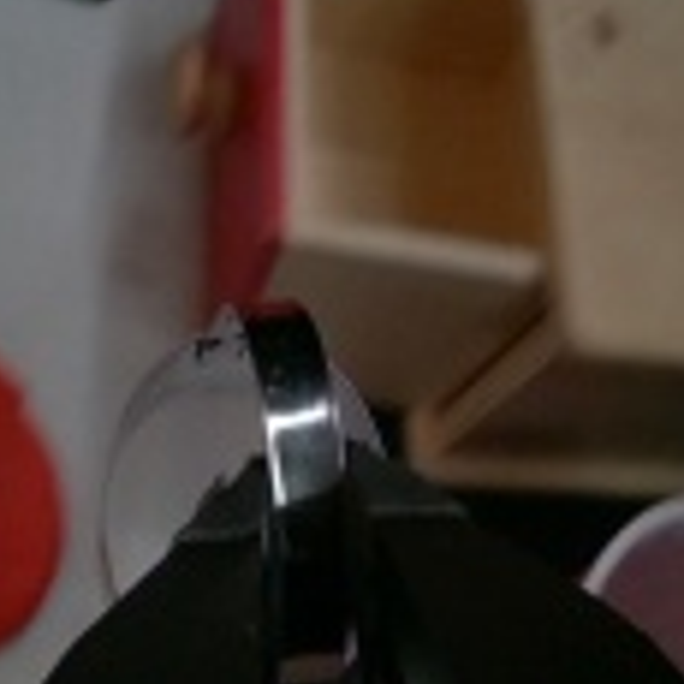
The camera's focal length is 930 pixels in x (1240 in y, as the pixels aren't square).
> How much distance separates the camera from the spot at pixel (520, 609)? Reply in plain English.
The spot at pixel (520, 609) appears at a camera distance of 0.094 meters.
> Say the depth of the spot at pixel (407, 579). Reply in plain English.
The spot at pixel (407, 579) sits 0.101 meters from the camera.
> How much more remote from the camera is the spot at pixel (460, 86) than the spot at pixel (514, 681)? Reply in plain English.
Relative to the camera, the spot at pixel (460, 86) is deeper than the spot at pixel (514, 681) by 0.318 meters.
